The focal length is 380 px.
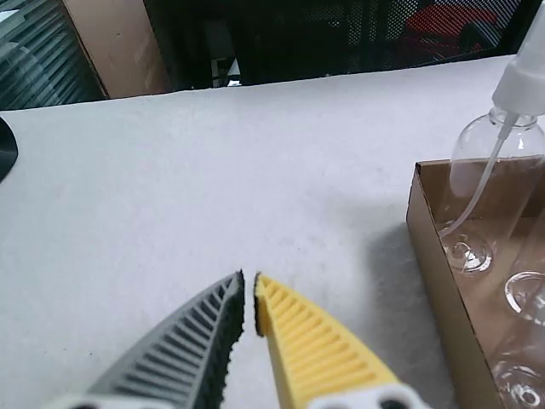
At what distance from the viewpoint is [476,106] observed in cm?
36.9

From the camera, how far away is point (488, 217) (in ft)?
0.72

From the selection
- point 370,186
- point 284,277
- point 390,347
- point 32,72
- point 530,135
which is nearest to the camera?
point 530,135

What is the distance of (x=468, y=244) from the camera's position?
248mm

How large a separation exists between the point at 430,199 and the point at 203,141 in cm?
22.5

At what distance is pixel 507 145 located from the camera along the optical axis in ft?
0.61

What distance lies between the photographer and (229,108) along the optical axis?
42.2 centimetres

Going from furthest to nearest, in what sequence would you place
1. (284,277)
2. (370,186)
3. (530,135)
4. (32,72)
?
(32,72) > (370,186) > (284,277) > (530,135)

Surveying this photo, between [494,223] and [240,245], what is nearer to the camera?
[494,223]

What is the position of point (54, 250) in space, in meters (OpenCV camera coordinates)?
(-0.168, 0.034, 0.297)

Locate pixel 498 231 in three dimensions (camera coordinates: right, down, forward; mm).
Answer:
(136, 15, 232)

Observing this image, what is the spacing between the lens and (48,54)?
0.96m

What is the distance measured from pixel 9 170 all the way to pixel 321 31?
44.9 cm

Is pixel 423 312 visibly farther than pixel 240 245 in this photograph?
No

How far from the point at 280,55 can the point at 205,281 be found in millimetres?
460

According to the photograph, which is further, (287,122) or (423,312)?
(287,122)

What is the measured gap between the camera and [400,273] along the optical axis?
9.74 inches

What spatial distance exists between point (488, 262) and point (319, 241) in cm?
10.7

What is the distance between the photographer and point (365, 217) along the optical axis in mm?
285

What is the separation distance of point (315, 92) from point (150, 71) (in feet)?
3.03

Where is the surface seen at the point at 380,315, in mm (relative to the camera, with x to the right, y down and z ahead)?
(64, 65, 228)

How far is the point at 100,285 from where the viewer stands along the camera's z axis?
26.9cm

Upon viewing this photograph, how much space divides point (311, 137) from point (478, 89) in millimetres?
179
